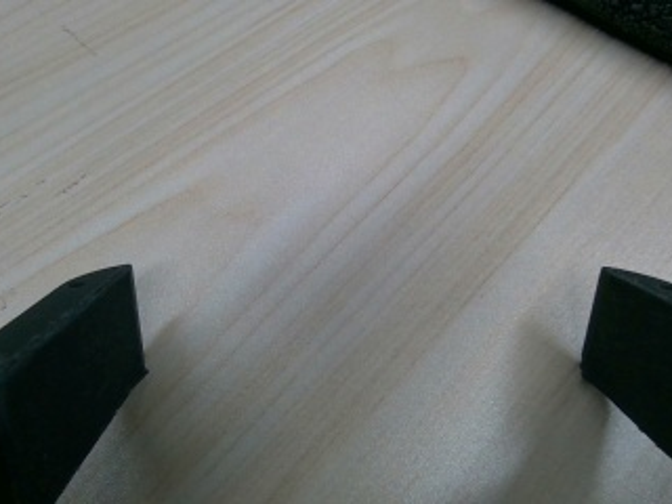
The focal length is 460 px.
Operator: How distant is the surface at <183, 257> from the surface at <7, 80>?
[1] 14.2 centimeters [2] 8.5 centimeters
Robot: 2
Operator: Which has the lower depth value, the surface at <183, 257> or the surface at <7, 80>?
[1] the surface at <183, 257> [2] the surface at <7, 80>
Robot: 1
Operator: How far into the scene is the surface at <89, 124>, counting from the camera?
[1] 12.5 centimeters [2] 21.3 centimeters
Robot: 1
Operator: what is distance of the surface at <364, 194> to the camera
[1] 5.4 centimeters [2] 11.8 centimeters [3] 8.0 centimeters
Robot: 2
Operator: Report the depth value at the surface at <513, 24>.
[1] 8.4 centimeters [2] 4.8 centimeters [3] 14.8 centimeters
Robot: 3
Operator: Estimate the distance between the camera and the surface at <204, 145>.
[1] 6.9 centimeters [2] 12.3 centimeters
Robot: 2
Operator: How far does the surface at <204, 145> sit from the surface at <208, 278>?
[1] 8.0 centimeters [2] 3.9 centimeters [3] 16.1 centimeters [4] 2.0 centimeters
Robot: 2
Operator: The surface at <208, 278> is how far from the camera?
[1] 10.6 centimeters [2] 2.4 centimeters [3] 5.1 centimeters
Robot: 1
